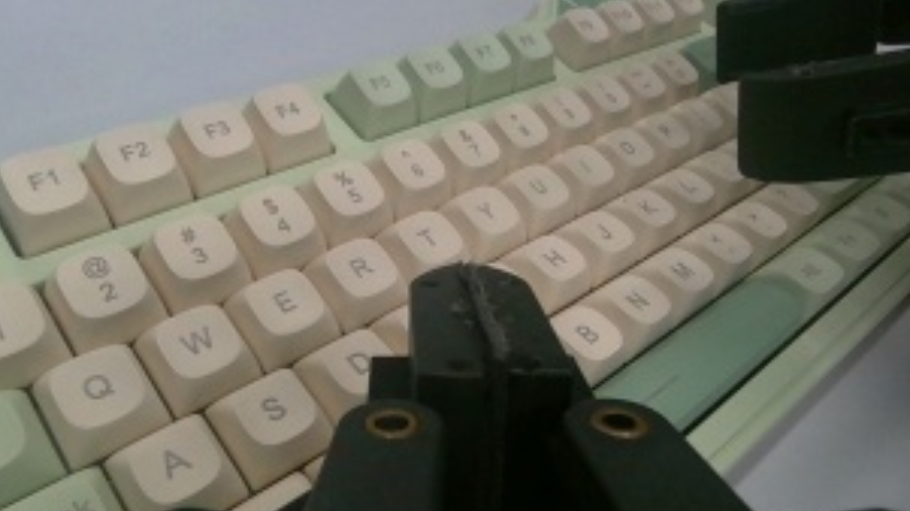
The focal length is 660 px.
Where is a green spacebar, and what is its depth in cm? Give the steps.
Location: (696, 364)
Opposite edges: (683, 324), (731, 390)
Size in the image = sqrt((731 - 683)^2 + (390 - 324)^2) = 82 px
True size: about 1.8 cm
Distance = focal length * true size / size in the image = 660 * 1.8 / 82 = 14.5 cm
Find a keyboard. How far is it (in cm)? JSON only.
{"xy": [65, 364], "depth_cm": 11.0}
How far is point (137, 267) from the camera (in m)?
0.12
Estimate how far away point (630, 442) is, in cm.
7.0
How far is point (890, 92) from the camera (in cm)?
13.7
